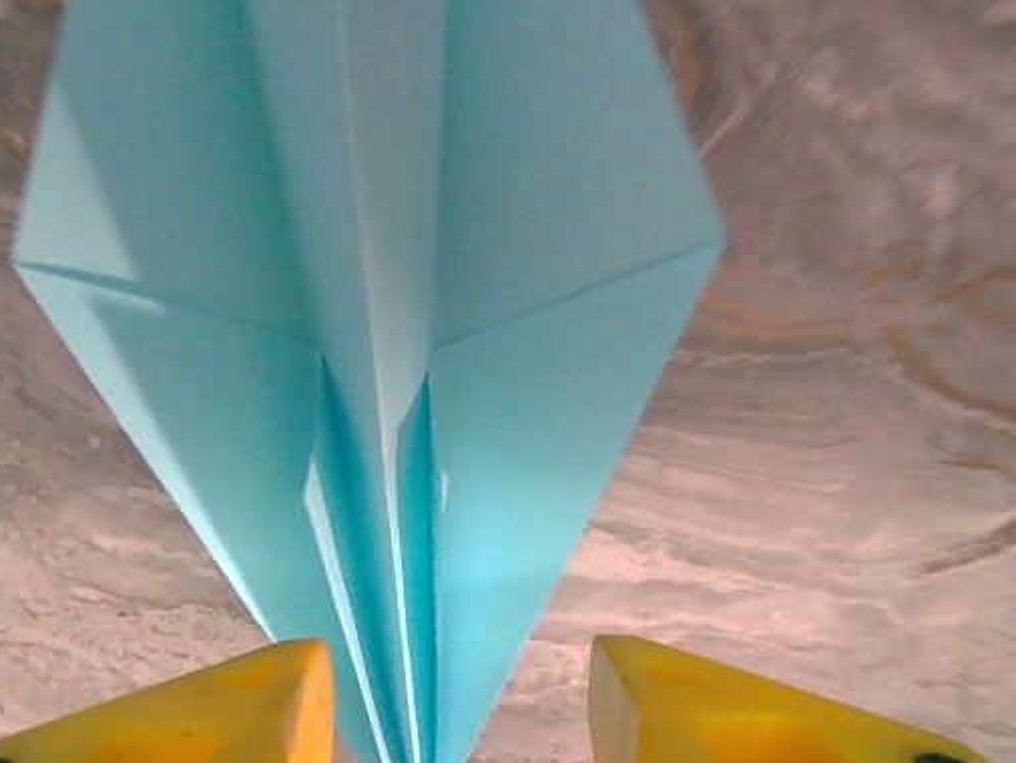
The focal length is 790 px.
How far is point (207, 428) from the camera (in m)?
0.120
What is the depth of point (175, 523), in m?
0.152
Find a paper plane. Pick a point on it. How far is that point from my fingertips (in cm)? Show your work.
Where the fingertips would meet: pixel (458, 681), depth ≈ 9.3 cm
Paper plane: pixel (378, 264), depth ≈ 11.0 cm
Forward = object depth - fingertip depth = 11.0 - 9.3 = 1.7 cm
Right of the fingertips ≈ -1.1 cm
Down from the fingertips ≈ -5.2 cm
Straight-line distance = √(forward² + right² + down²) = √(1.7² + (-1.1)² + (-5.2)²) = 5.6 cm
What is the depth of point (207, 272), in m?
0.116
